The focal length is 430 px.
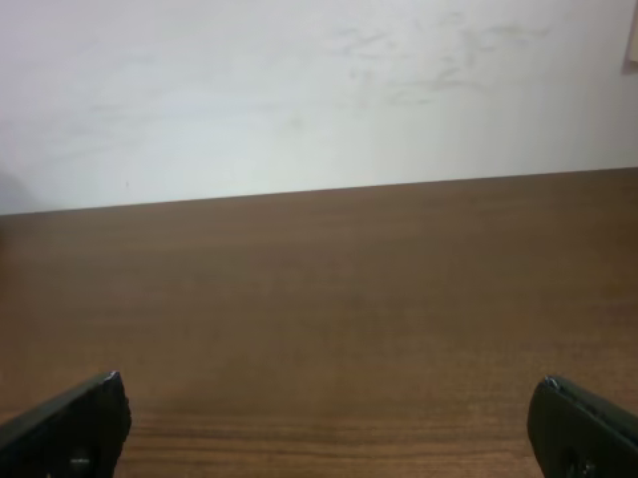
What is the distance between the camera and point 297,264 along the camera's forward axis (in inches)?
18.25

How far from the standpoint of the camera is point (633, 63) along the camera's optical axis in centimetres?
52.0

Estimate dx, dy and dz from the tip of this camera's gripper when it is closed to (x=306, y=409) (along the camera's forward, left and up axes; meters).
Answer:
(0.203, 0.010, -0.084)

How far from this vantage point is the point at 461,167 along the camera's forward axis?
608mm

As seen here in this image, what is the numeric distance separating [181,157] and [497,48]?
0.451m

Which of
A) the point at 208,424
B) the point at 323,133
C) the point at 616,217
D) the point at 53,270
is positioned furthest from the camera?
the point at 323,133

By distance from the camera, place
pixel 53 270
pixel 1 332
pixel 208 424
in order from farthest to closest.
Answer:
pixel 53 270 → pixel 1 332 → pixel 208 424

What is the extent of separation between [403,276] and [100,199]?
1.638 feet

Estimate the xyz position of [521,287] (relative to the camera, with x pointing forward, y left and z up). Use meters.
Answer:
(0.384, -0.183, -0.044)

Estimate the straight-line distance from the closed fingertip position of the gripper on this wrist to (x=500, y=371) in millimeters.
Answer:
254

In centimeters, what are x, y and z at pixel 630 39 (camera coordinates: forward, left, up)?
(49.0, -36.5, 23.4)

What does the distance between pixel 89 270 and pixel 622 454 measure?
0.544m

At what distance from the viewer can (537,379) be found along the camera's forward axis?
0.296m

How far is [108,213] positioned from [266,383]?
0.452m

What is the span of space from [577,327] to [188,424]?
11.90 inches

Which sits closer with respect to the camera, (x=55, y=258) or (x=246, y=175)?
(x=55, y=258)

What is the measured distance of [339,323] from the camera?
37.2cm

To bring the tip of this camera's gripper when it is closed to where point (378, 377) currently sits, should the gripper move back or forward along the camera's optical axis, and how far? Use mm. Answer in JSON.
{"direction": "forward", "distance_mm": 219}

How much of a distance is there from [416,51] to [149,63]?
350 millimetres

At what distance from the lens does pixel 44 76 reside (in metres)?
0.587

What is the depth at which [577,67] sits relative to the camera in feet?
1.738

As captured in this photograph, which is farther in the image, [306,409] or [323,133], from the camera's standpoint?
[323,133]

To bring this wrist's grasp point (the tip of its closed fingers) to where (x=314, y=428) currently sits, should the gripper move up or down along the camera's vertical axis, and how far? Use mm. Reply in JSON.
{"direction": "down", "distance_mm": 90}

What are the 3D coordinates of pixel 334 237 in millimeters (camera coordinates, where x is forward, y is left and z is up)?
(506, -18, 2)

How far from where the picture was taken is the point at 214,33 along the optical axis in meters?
0.550

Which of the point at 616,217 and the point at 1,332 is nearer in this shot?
the point at 1,332

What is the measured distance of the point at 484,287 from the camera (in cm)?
39.0
